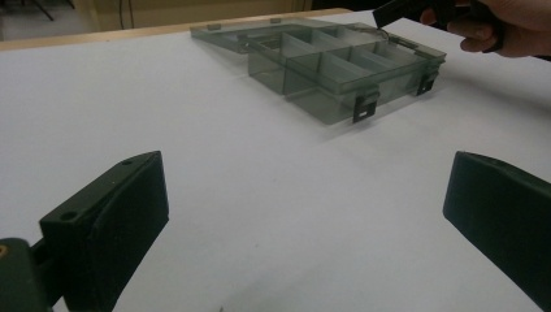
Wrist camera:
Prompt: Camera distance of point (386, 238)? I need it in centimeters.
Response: 16.8 cm.

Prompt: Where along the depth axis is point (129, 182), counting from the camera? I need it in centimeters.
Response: 7.1 cm.

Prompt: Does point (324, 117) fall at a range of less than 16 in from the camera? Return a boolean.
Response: True

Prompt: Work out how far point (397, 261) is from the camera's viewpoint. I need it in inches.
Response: 6.2 in.

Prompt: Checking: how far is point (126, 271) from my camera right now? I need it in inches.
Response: 2.7 in.

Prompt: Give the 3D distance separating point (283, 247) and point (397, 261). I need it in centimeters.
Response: 6.4 cm.

